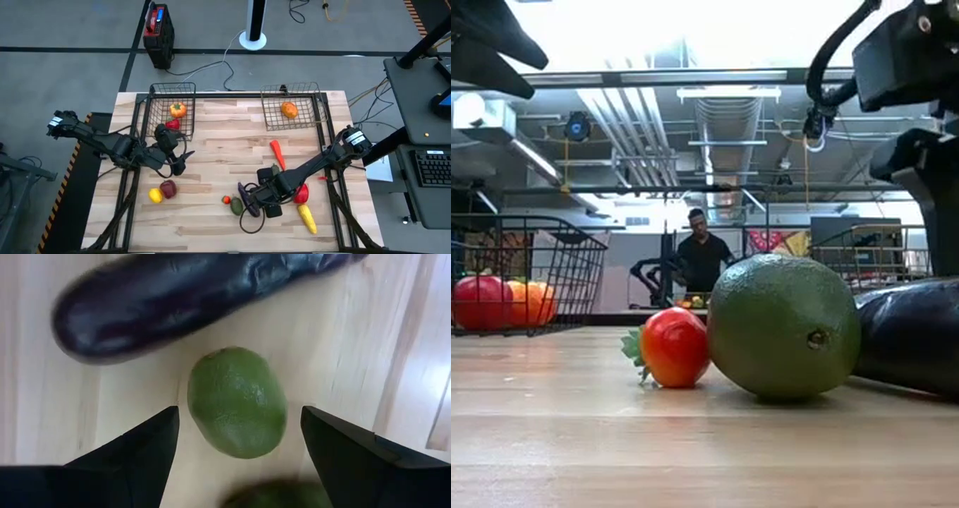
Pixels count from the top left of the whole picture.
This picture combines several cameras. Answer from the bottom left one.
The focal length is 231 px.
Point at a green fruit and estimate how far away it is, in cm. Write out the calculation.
Location: (237, 402)
Edge pixels: (209, 353), (266, 453)
Apparent size = sqrt((266 - 209)^2 + (453 - 353)^2) = 115 px
Real size ≈ 5.4 cm
Depth = focal length * real size / apparent size = 231 * 5.4 / 115 = 10.8 cm
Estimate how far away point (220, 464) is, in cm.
14.8
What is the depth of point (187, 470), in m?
0.147
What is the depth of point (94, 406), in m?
0.136
